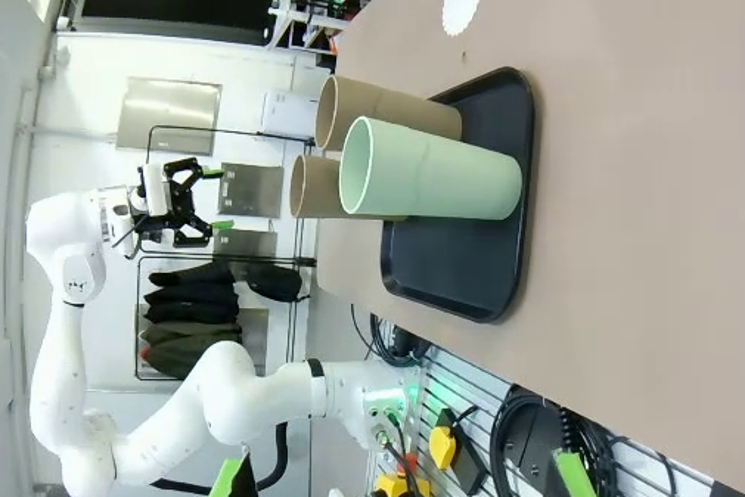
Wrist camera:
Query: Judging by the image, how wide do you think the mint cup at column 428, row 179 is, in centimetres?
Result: 7.5 centimetres wide.
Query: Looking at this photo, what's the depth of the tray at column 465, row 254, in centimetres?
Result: It's 59.0 centimetres away.
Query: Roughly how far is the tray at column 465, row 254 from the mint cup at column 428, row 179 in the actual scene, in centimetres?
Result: I'd say 15.7 centimetres.
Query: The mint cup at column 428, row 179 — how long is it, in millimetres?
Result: Somewhere around 174 millimetres.
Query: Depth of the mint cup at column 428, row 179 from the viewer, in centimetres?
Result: Roughly 45.0 centimetres from the viewpoint.
